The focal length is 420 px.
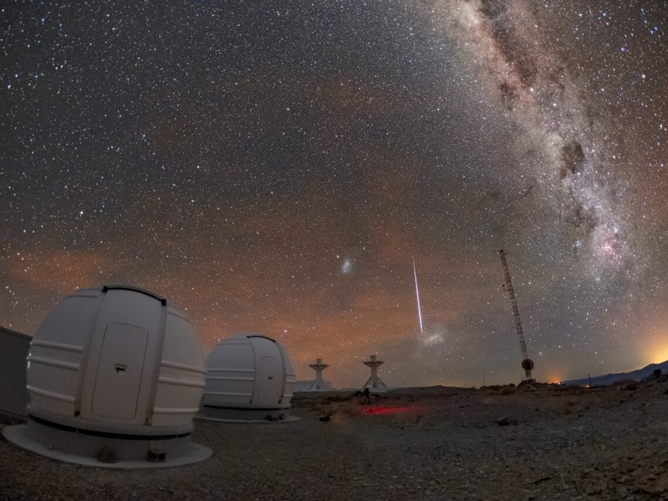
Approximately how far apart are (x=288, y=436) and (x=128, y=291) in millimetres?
8214

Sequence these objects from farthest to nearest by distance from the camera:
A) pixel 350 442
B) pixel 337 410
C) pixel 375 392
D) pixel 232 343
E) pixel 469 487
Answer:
pixel 375 392 → pixel 337 410 → pixel 232 343 → pixel 350 442 → pixel 469 487

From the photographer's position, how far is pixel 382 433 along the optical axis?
54.6 ft

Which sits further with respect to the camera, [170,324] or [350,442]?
[350,442]

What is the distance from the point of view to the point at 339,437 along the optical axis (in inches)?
605

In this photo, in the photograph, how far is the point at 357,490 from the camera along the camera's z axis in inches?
322

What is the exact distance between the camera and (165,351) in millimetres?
10515

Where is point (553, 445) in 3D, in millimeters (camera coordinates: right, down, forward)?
(5668, 5053, 10885)

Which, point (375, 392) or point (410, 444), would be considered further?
point (375, 392)

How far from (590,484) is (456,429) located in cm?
1043

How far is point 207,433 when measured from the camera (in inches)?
628

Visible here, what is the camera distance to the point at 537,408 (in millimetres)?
20381

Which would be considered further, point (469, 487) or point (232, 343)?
point (232, 343)

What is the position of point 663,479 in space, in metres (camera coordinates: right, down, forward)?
(4.71, 3.27, 5.99)

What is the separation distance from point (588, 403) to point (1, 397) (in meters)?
24.4

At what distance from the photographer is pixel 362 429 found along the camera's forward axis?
1792 cm

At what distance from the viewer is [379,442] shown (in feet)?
46.9

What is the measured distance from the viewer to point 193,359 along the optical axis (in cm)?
1155

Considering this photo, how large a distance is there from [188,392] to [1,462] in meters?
4.12

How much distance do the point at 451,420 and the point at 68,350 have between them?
1582 cm

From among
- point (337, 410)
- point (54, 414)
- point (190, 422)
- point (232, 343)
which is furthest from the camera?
point (337, 410)

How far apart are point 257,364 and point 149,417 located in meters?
10.9

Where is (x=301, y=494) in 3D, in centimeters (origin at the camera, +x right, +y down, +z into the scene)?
(-60, 454, 786)
